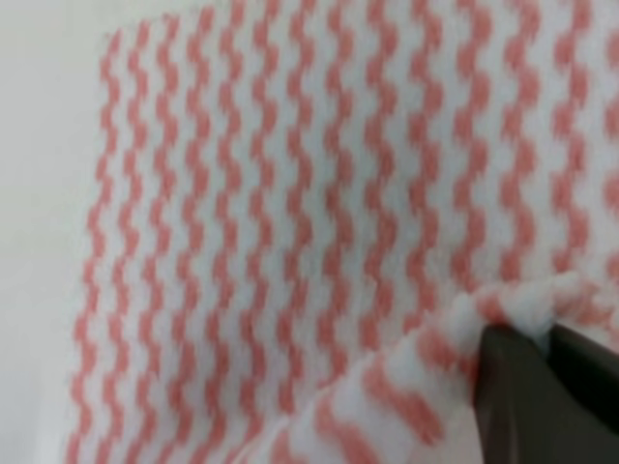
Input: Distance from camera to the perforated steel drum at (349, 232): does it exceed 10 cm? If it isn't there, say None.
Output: None
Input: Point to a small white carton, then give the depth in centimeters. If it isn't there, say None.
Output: None
